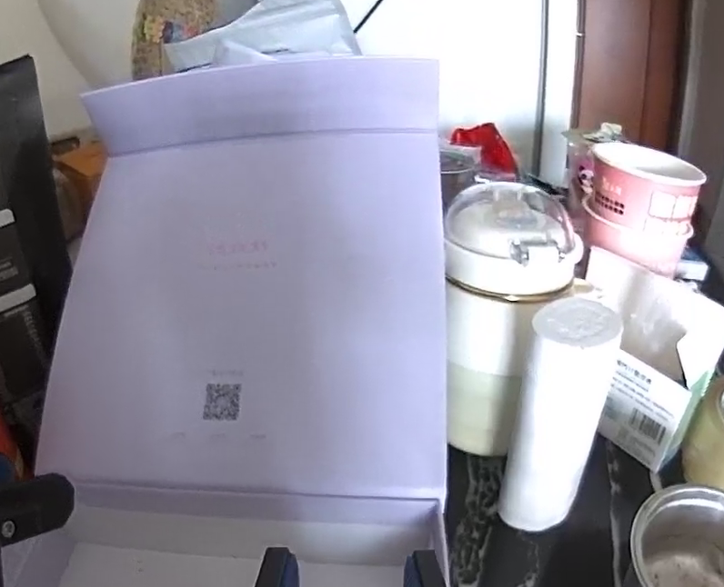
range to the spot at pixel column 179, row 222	32.6 centimetres
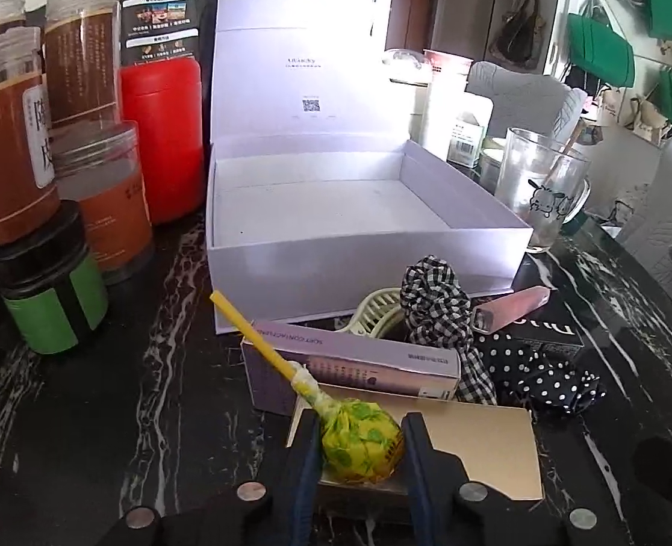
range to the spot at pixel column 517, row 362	18.1 centimetres
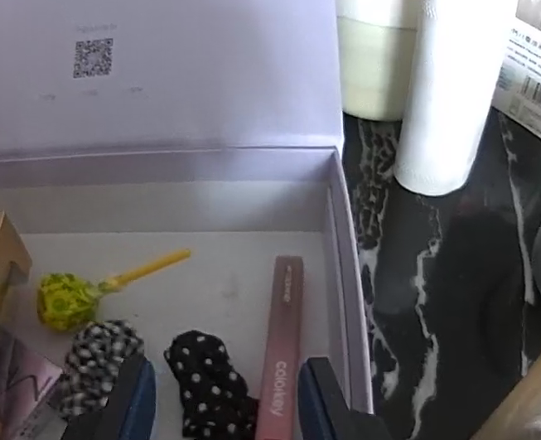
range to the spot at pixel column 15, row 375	18.7 centimetres
